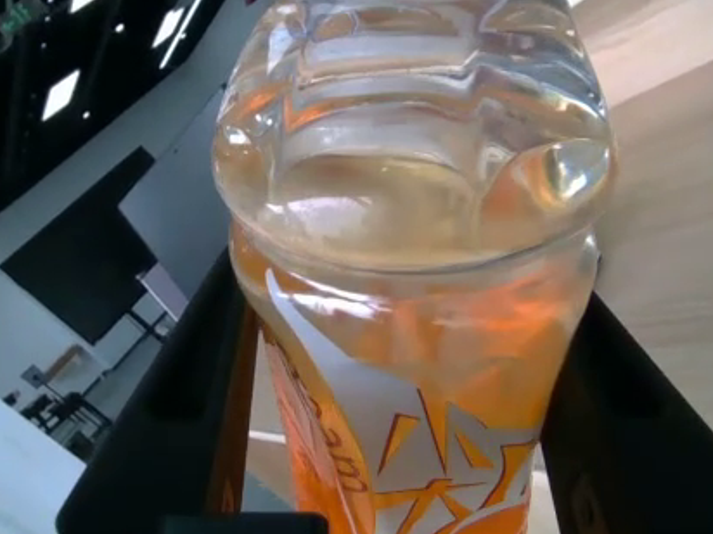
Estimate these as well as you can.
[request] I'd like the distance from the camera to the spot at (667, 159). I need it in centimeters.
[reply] Approximately 54.2 centimeters.
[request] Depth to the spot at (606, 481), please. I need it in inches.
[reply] Approximately 3.1 inches.
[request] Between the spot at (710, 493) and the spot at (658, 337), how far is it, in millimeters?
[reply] Approximately 358 millimeters.
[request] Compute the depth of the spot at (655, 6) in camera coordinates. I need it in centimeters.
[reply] Approximately 61.2 centimeters.
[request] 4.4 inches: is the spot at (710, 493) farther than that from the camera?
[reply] No.
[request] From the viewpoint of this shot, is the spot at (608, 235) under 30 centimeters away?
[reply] No.
